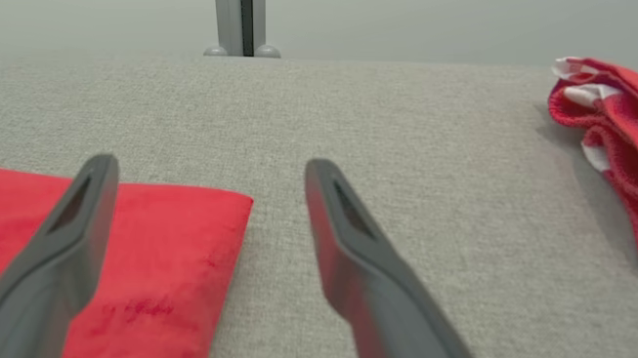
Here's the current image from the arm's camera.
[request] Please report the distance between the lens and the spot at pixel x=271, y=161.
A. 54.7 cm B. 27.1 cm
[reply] B
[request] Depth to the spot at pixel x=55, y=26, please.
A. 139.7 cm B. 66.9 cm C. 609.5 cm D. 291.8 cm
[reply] B
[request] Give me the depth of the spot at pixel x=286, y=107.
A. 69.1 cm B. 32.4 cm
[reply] B
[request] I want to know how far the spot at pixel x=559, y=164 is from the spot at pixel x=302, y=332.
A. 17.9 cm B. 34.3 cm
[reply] A
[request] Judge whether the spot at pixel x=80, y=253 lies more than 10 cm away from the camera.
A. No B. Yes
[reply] A
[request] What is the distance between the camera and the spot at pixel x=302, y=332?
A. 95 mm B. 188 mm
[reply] B
